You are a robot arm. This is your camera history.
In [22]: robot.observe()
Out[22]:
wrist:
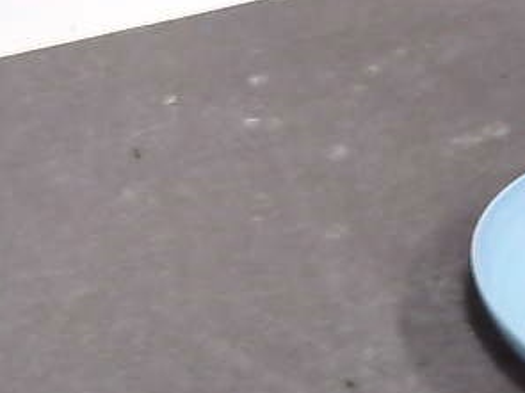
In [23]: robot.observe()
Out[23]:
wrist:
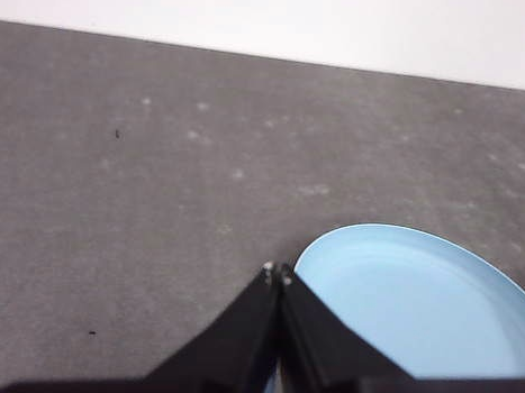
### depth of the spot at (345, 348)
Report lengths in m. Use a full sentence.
The distance from the camera to the spot at (345, 348) is 0.088 m.

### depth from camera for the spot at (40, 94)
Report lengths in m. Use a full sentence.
Measured from the camera, the spot at (40, 94) is 0.552 m away.

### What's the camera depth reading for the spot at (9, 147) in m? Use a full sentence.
From where the picture was taken, the spot at (9, 147) is about 0.465 m away.

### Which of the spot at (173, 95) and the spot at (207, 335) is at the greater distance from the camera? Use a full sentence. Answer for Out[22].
From the camera's viewpoint, the farther of the spot at (173, 95) and the spot at (207, 335) is the spot at (173, 95).

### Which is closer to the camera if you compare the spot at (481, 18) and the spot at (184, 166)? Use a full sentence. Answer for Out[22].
Comparing the spot at (481, 18) with the spot at (184, 166), the nearer to the camera is the spot at (184, 166).

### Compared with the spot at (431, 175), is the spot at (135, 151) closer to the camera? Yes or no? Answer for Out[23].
yes

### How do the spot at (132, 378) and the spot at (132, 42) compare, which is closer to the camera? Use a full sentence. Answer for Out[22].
Between the spot at (132, 378) and the spot at (132, 42), the one more in the foreground is the spot at (132, 378).

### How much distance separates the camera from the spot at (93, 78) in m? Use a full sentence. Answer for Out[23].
From the lens, the spot at (93, 78) is about 0.611 m away.

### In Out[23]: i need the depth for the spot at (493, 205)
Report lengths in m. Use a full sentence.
The spot at (493, 205) appears at a camera distance of 0.562 m.

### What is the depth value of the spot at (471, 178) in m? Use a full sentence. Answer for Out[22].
Measured from the camera, the spot at (471, 178) is 0.430 m away.

